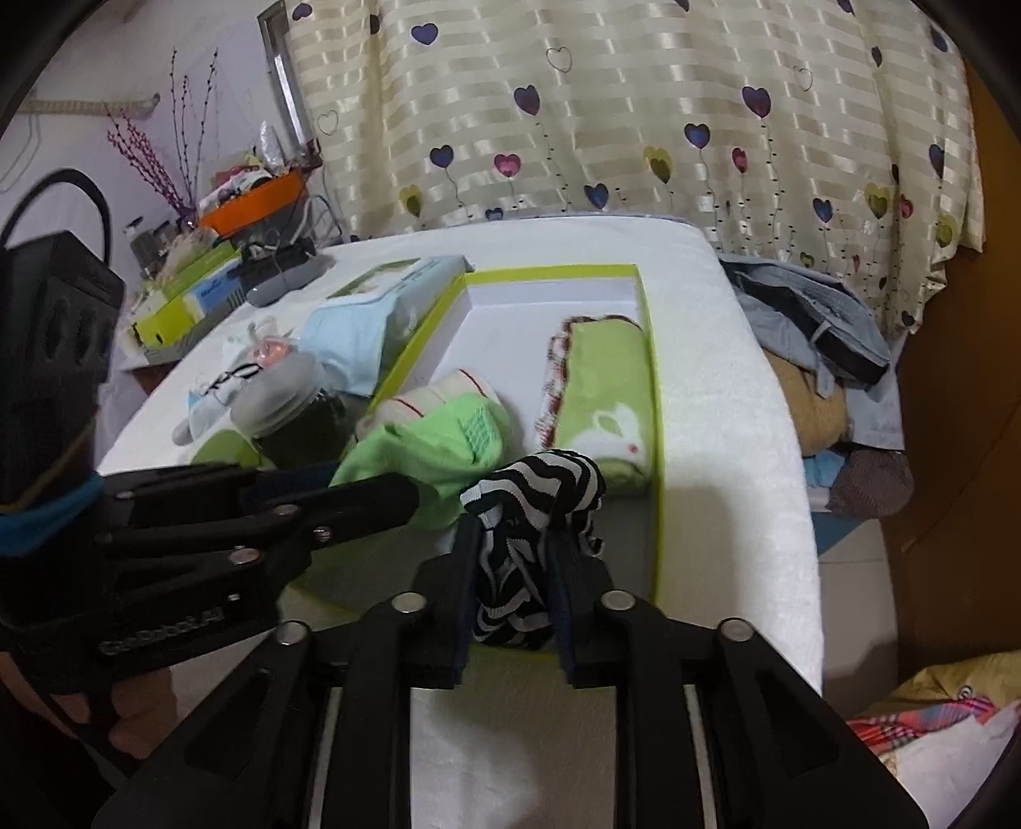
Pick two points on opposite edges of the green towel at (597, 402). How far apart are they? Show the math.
True size ≈ 4.3 cm
Edge pixels: (562, 397), (653, 411)
Apparent size = √((653 − 562)² + (411 − 397)²) = 92 px
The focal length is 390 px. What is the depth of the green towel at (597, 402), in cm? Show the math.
Distance = focal length × true size / apparent size = 390 × 4.3 / 92 = 18.2 cm
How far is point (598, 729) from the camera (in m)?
0.110
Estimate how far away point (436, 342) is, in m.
0.285
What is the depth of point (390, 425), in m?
0.148
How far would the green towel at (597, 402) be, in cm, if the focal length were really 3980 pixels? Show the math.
Distance = focal length × true size / apparent size = 3980 × 4.3 / 92 = 186.0 cm
